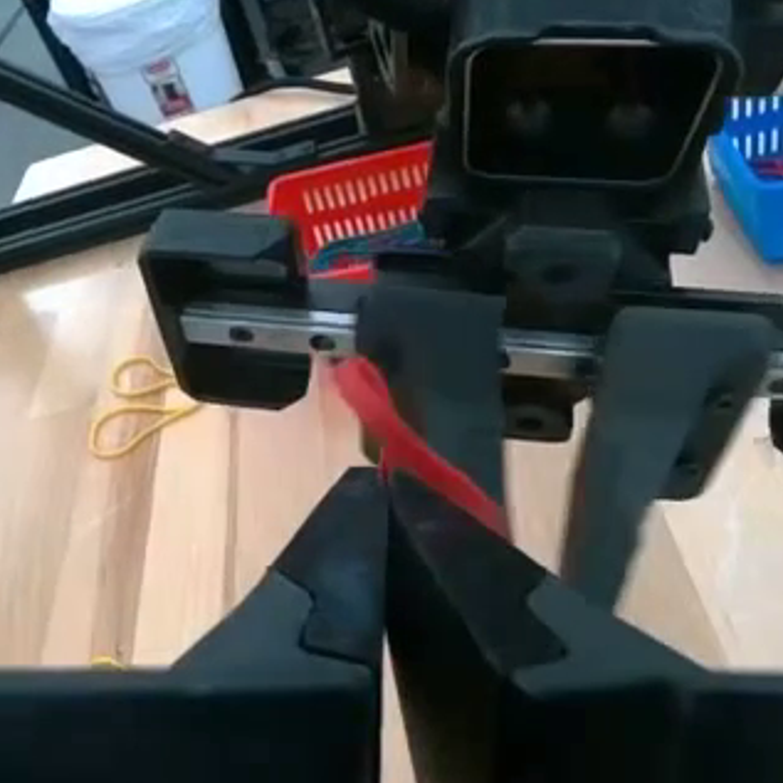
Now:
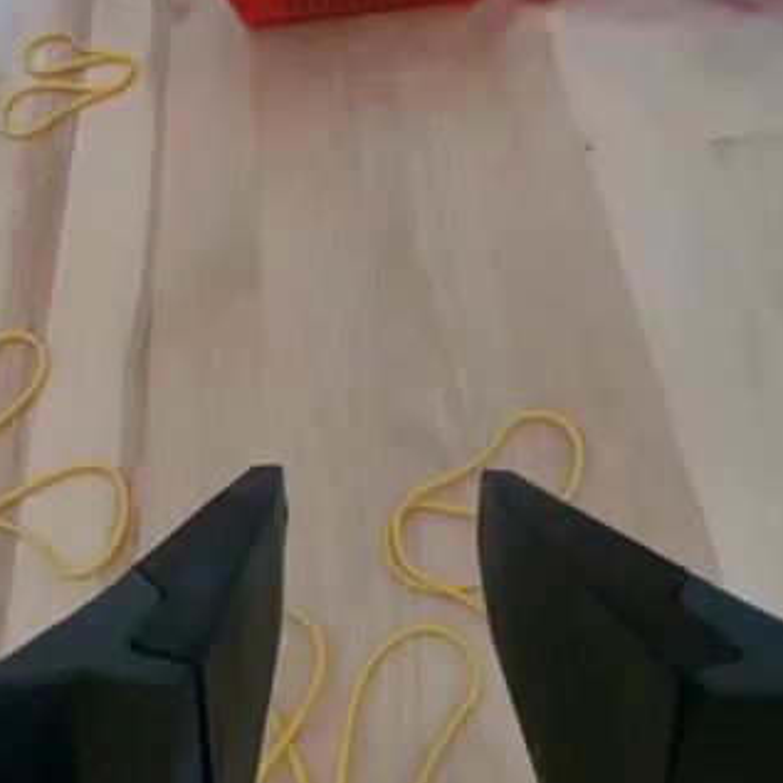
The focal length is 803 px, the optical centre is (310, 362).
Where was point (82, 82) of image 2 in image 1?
[163, 403]
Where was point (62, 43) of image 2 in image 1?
[145, 366]
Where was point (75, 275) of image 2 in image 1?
[159, 594]
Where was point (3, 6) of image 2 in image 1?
[95, 333]
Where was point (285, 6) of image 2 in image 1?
hidden
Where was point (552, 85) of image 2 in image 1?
hidden
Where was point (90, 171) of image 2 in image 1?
[172, 488]
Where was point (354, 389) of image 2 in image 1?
hidden
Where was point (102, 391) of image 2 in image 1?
hidden
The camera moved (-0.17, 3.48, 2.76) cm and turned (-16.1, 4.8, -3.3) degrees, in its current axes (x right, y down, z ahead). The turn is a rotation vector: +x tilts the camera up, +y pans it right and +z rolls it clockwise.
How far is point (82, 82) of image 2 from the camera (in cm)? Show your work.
In image 1: (163, 403)
Lens distortion: small
With the camera's turn undone = (163, 403) rotated by (16.1, -4.8, 3.3) degrees = (91, 161)
Disparity in y = 161 - 82 = 79 px
Pixels from centre = 161 - 362 = -201 px
Depth = (focal length * move down - pixels from centre * move ahead) / disparity = (803 * 3.48 - (-201) * 2.76) / 79 = (2794.44 - (-554.76)) / 79 = 3349.2 / 79 = 42.4 cm
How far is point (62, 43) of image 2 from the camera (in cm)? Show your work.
In image 1: (145, 366)
Lens distortion: small
With the camera's turn undone = (145, 366) rotated by (16.1, -4.8, 3.3) degrees = (71, 120)
Disparity in y = 120 - 43 = 77 px
Pixels from centre = 120 - 362 = -242 px
Depth = (focal length * move down - pixels from centre * move ahead) / disparity = (803 * 3.48 - (-242) * 2.76) / 77 = (2794.44 - (-667.92)) / 77 = 3462.36 / 77 = 45.0 cm
